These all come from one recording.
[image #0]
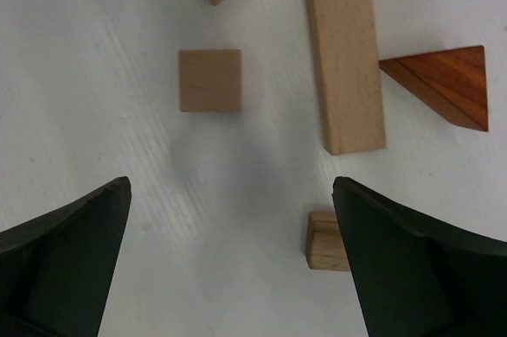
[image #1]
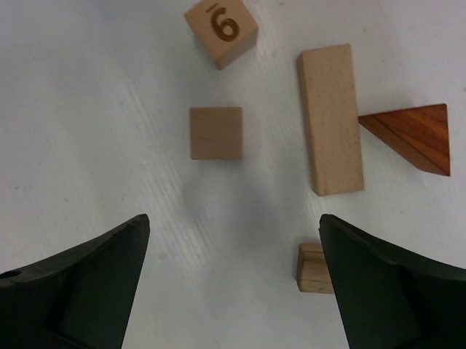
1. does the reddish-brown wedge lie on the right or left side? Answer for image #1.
Right.
